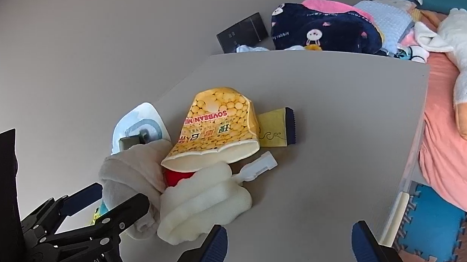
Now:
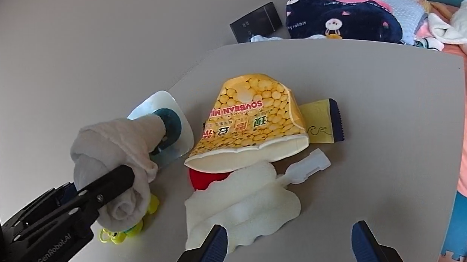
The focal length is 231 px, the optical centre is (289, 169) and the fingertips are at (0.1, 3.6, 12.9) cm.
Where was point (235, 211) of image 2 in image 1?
[195, 202]
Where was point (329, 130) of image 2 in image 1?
[283, 135]
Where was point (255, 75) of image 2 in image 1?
[221, 88]
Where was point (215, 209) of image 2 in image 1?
[180, 201]
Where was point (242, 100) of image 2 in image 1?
[210, 110]
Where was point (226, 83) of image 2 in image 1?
[197, 96]
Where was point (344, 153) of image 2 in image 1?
[295, 155]
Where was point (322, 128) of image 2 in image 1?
[277, 133]
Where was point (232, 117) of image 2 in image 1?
[202, 125]
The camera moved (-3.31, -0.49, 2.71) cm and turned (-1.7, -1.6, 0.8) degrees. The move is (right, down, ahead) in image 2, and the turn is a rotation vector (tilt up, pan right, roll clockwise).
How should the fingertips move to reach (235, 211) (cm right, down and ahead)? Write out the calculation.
Match in image 1: (195, 202)
Lens distortion: too large to triangulate
Estimated depth ≈ 14.0 cm
Right of the camera ≈ -3.3 cm
Down from the camera ≈ 2.7 cm
Offset = (right, down, depth) - fingertips = (-3.3, 2.7, 14.0) - (0.1, 3.6, 12.9) = (-3.4, -0.9, 1.1) cm
Between the fingers? maybe
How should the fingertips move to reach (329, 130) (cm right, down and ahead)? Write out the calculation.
Match in image 1: (283, 135)
Lens distortion: small
Without the rotation = (283, 135) rotated by (1.7, 1.6, -0.8) degrees = (289, 128)
Parallax in x = 289 - 329 = -40 px
Pixels from centre = 289 - 289 = 0 px
Depth = (focal length · move right - pixels from centre · move ahead) / parallax = (231 · (-3.31) - 0 · 2.71) / (-40) = (-764.61 - 0) / (-40) = -764.61 / (-40) = 19.1 cm
Right of the camera = (x - centre x) · depth / focal length = (329 - 289) · 19.1 / 231 = 3.3 cm
Down from the camera = (y - centre y) · depth / focal length = (130 - 169) · 19.1 / 231 = -3.2 cm
Offset = (right, down, depth) - fingertips = (3.3, -3.2, 19.1) - (0.1, 3.6, 12.9) = (3.2, -6.8, 6.2) cm
Between the fingers? no
